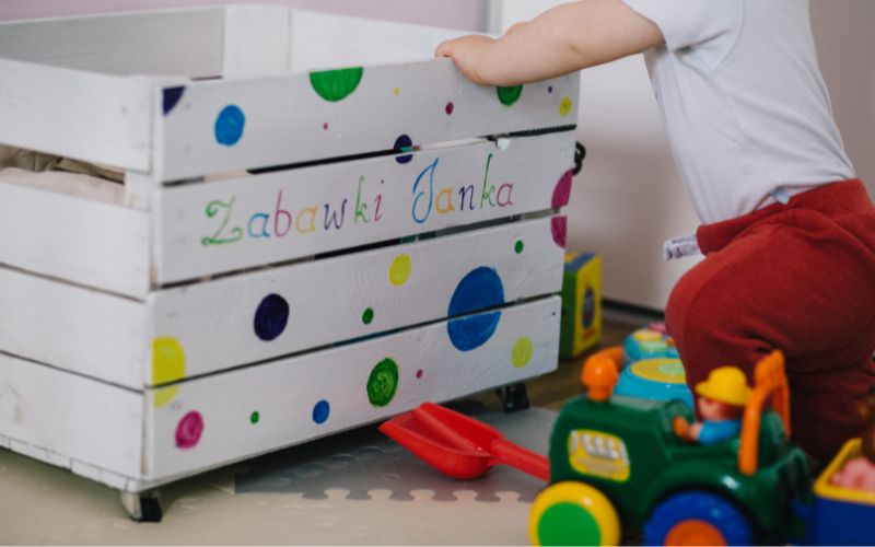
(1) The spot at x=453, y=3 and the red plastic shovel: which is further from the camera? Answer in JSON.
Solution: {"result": "spot at x=453, y=3"}
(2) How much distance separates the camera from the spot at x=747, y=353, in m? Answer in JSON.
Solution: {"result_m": 2.13}
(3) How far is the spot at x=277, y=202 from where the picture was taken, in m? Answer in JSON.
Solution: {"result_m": 2.11}
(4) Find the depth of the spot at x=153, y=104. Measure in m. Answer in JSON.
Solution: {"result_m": 1.98}
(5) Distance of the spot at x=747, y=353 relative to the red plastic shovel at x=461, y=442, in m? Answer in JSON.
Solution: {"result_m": 0.33}
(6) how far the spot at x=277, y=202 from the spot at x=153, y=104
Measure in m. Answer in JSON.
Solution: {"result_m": 0.19}
